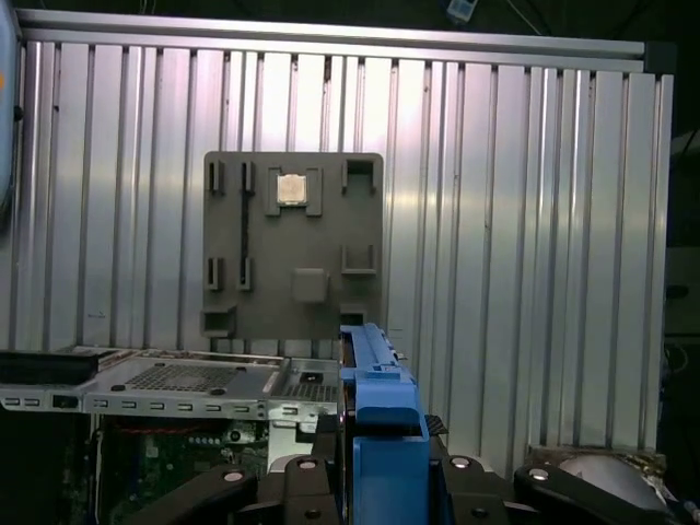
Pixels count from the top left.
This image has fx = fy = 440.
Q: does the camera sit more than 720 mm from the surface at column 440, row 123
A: No.
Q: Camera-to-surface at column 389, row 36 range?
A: 512 mm.
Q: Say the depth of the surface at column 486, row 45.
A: 515 mm.
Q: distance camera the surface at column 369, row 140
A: 513 mm.
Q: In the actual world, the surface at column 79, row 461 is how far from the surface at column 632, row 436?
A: 653 mm.
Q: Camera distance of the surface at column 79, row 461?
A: 489 mm.
